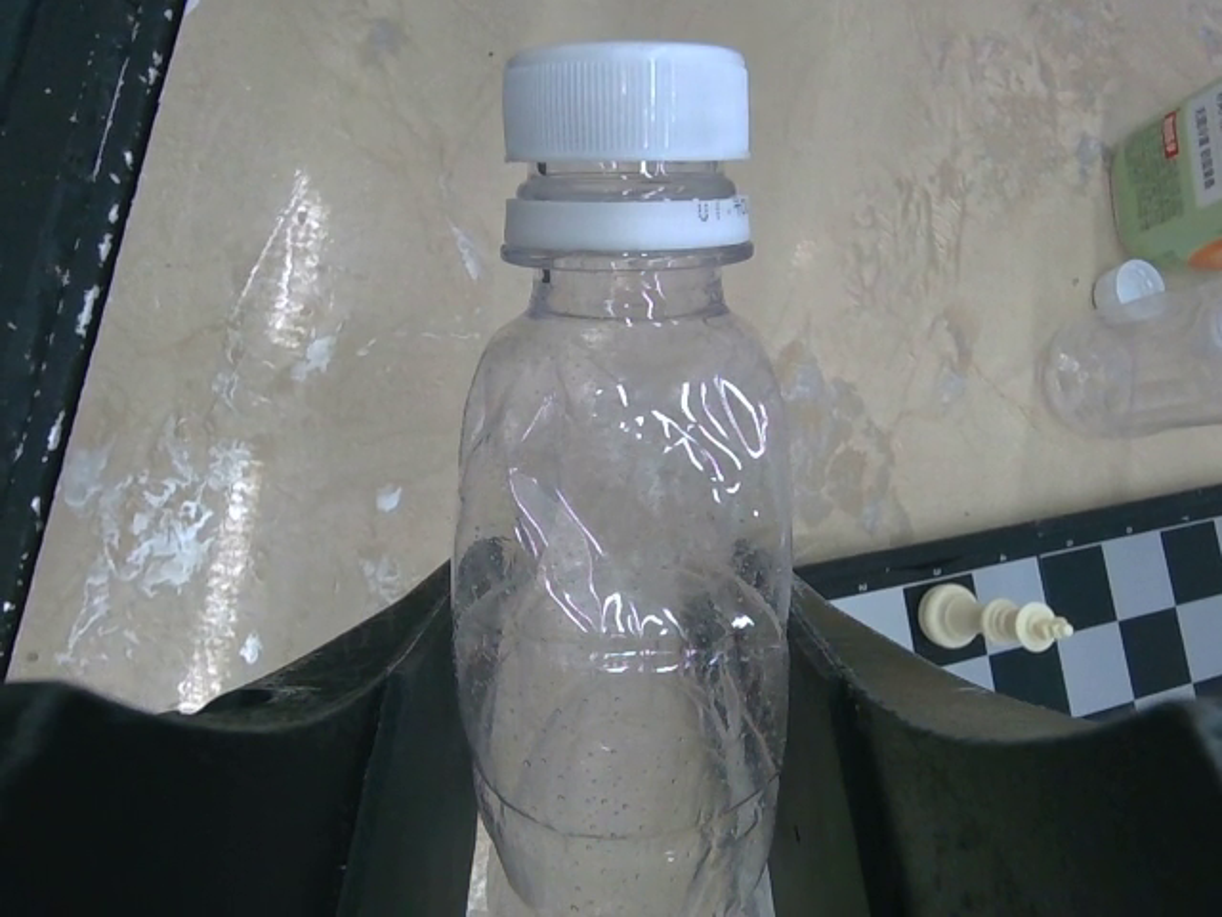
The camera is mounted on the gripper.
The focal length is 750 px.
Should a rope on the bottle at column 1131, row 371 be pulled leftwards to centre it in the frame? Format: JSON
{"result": "yes"}
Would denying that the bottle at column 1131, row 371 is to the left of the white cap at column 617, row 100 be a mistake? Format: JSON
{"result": "no"}
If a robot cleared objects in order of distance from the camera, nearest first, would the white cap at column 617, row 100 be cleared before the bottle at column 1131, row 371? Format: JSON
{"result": "yes"}
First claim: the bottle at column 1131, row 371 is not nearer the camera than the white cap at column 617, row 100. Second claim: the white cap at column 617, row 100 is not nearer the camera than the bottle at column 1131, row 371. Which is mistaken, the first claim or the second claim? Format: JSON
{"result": "the second claim"}
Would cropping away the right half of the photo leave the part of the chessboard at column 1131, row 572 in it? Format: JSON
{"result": "no"}
